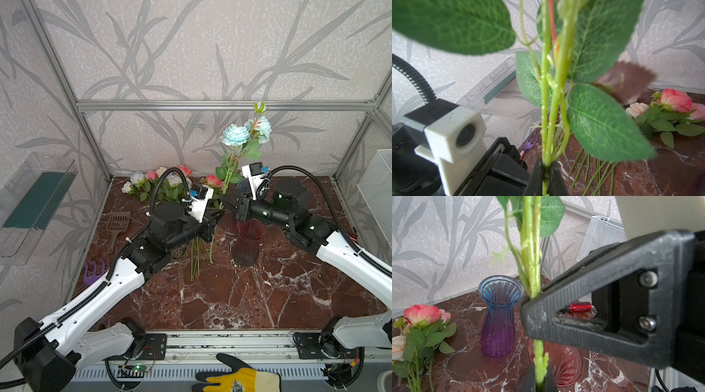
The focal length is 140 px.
Question: Okay, the blue-to-purple vase near (x=497, y=315) versus the spot at pixel (x=396, y=279): which one's closer to the camera?
Answer: The blue-to-purple vase near (x=497, y=315), it seems.

Question: I want to know how far the spot at pixel (x=542, y=331) is from the camera. In cm, please.
Answer: It's about 6.7 centimeters away.

Question: Is the camera more than 21 centimeters away from the spot at pixel (x=401, y=272)? True or false?
Answer: True.

Question: What is the direct line distance between the spot at pixel (x=401, y=272) and the blue-to-purple vase near (x=497, y=315)? In cm, please.
Answer: 36.0 centimeters or so.

Question: Give me the depth of the spot at pixel (x=689, y=297). In cm, please.
Answer: Approximately 7.1 centimeters.

Question: How much is the distance from the spot at pixel (x=689, y=297) to the spot at pixel (x=546, y=361)? In cm, please.
Answer: About 8.1 centimeters, straight-line.

Question: Checking: how far is the spot at pixel (x=657, y=263) from my camera right now? In cm, please.
Answer: Maybe 6.5 centimeters.

